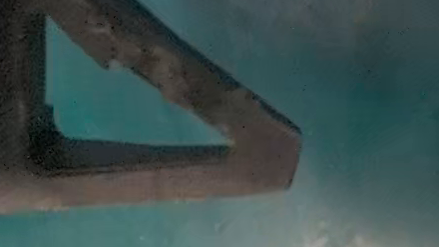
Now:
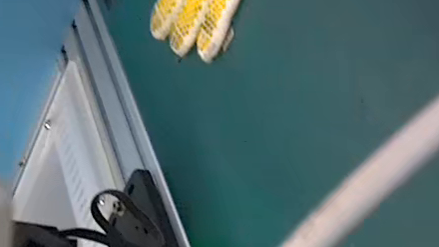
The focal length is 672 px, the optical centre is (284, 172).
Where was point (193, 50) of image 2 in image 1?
out of view
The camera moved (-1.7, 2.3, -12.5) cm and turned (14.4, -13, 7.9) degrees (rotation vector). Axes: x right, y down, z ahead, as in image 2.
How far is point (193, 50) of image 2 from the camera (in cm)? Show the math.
In image 1: out of view, so can't triangulate
Depth ≈ 47.4 cm
